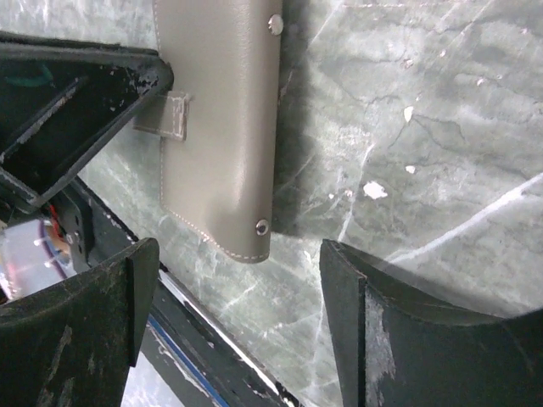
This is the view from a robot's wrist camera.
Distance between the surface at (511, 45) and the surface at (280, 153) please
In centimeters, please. 8.5 centimeters
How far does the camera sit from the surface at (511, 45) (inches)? 3.7 inches
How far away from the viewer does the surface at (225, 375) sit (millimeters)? 246 millimeters
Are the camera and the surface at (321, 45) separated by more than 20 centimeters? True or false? false
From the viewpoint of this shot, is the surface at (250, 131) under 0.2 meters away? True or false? true
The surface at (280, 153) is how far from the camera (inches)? 6.1 inches
